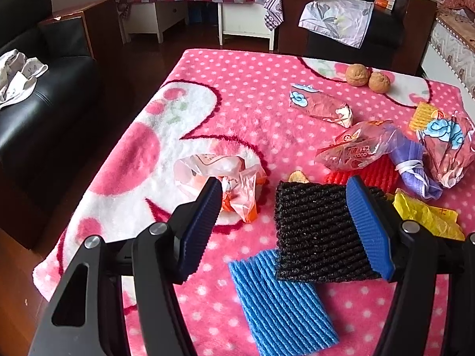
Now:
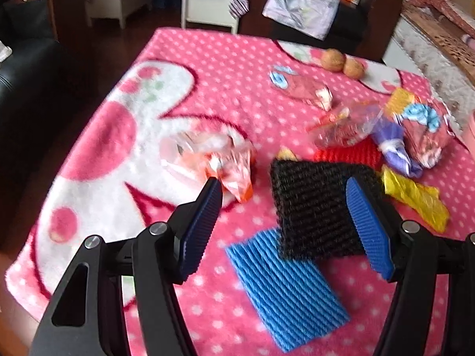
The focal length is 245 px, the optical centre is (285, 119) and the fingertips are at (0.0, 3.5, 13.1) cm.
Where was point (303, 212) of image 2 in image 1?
[301, 237]
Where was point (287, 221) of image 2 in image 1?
[283, 245]
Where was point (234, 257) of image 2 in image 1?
[235, 272]
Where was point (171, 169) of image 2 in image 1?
[184, 189]
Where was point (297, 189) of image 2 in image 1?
[298, 213]
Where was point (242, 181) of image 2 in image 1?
[247, 203]
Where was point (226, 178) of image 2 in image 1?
[234, 199]
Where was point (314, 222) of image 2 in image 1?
[313, 246]
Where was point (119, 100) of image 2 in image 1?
[145, 121]
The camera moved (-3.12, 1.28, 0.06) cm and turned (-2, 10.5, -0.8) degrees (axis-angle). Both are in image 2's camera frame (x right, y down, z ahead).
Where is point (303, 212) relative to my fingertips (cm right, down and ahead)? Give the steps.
Match in image 1: (301, 237)
Lens distortion: significant, but it mostly cancels in the depth
Without the rotation = (301, 237) rotated by (2, -10.5, 0.8) degrees = (254, 227)
Parallax in x = 254 - 303 = -49 px
Pixels from centre = 254 - 285 = -31 px
Depth = (focal length · move right - pixels from centre · move ahead) / parallax = (245 · (-3.12) - (-31) · 0.06) / (-49) = (-764.4 - (-1.86)) / (-49) = -762.54 / (-49) = 15.6 cm
Right of the camera ≈ 1.2 cm
Down from the camera ≈ 6.3 cm
Offset = (right, down, depth) - fingertips = (1.2, 6.3, 15.6) - (0.0, 3.5, 13.1) = (1.2, 2.8, 2.5) cm
Would the fingertips close on that exact spot? no
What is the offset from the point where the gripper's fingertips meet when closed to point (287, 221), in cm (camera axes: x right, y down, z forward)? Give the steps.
Match in image 1: (283, 245)
Lens distortion: significant, but it mostly cancels in the depth
Without the rotation = (283, 245) rotated by (2, -10.5, 0.8) degrees = (236, 236)
Parallax in x = 236 - 287 = -51 px
Pixels from centre = 236 - 285 = -49 px
Depth = (focal length · move right - pixels from centre · move ahead) / parallax = (245 · (-3.12) - (-49) · 0.06) / (-51) = (-764.4 - (-2.94)) / (-51) = -761.46 / (-51) = 14.9 cm
Right of the camera ≈ 0.1 cm
Down from the camera ≈ 6.7 cm
Offset = (right, down, depth) - fingertips = (0.1, 6.7, 14.9) - (0.0, 3.5, 13.1) = (0.1, 3.2, 1.8) cm
Would the fingertips close on that exact spot? no
